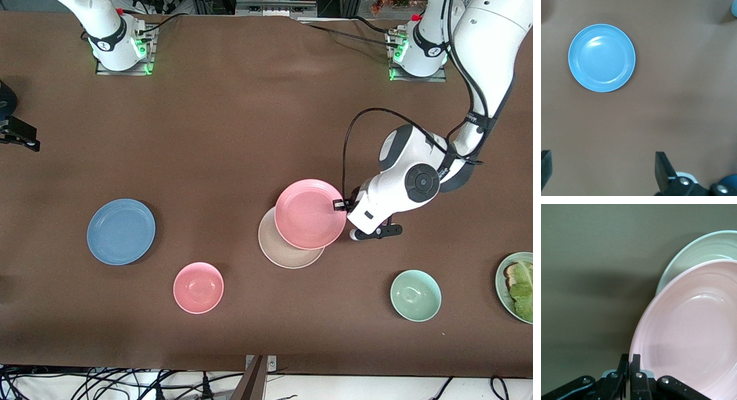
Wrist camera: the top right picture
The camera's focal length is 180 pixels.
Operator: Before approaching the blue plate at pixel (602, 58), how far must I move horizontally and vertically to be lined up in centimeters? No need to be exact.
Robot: left: 3 / up: 12
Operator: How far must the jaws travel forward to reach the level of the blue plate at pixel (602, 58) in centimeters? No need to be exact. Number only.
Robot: 39
